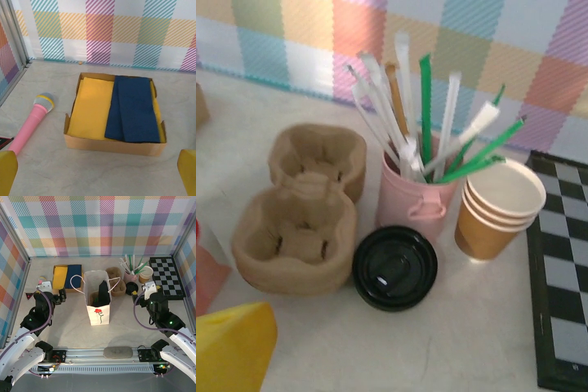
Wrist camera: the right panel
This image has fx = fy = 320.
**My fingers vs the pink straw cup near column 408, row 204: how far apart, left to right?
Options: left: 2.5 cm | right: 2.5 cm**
left: 2.5 cm

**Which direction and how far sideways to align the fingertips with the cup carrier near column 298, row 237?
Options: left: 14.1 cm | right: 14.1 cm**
left: 14.1 cm

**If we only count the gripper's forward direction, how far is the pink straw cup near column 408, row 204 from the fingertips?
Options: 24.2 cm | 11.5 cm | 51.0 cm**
24.2 cm

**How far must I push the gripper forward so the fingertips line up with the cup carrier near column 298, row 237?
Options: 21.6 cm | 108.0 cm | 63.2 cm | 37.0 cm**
21.6 cm

